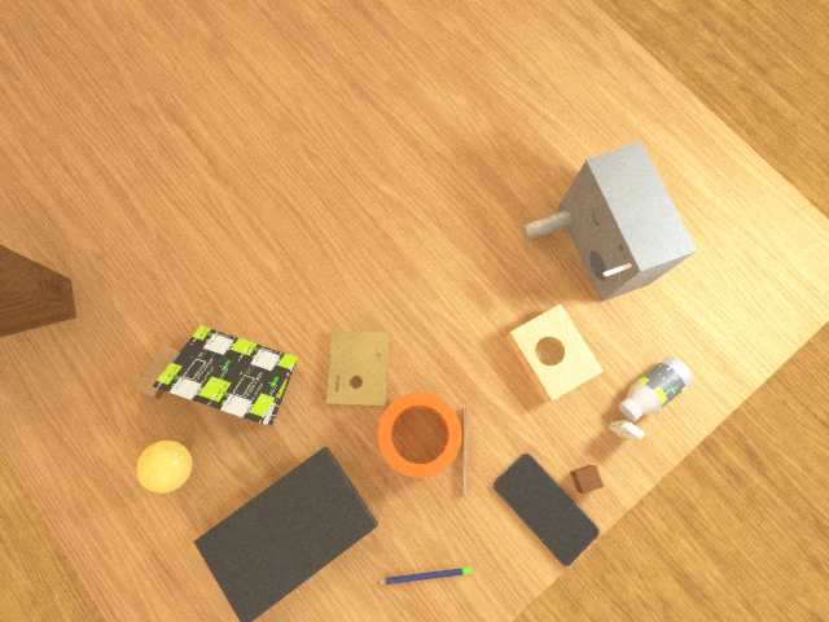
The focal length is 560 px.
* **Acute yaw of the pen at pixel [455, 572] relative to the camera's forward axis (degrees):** 83
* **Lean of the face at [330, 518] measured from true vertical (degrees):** 90
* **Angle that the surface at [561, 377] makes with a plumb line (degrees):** 90
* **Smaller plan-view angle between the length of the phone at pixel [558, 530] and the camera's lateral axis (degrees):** 48
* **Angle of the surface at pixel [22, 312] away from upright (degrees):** 0
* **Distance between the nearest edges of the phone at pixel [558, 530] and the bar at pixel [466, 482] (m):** 0.03
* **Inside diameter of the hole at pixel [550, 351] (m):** 0.04
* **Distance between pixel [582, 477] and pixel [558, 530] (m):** 0.08
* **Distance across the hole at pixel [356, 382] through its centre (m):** 0.02
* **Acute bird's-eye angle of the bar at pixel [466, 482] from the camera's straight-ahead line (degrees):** 1
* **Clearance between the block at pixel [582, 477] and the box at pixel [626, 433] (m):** 0.06
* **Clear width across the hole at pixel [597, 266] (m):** 0.05
